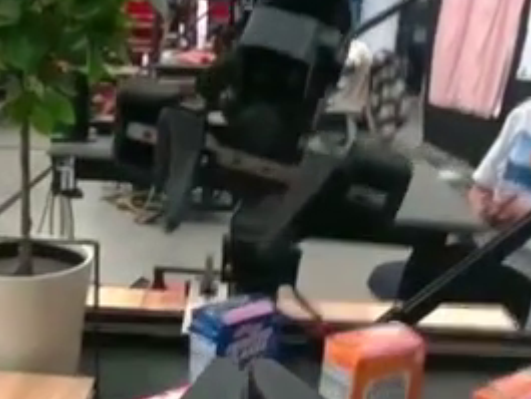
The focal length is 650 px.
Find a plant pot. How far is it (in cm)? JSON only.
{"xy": [27, 309], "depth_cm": 59.6}
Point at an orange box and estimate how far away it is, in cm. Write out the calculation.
Pixel: (373, 355)
Opposite edges: (320, 377), (420, 390)
Size in the image = √((420 - 320)² + (390 - 377)²) = 101 px
Real size ≈ 8.4 cm
Distance from the camera = focal length · real size / size in the image = 650 · 8.4 / 101 = 54.1 cm
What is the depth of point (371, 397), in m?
0.518
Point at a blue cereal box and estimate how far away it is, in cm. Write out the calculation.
Pixel: (235, 323)
Opposite edges: (191, 343), (277, 325)
Size in the image = √((277 - 191)² + (343 - 325)²) = 88 px
Real size ≈ 8.1 cm
Distance from the camera = focal length · real size / size in the image = 650 · 8.1 / 88 = 59.8 cm
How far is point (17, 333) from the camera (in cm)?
60.7
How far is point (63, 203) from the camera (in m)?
1.317
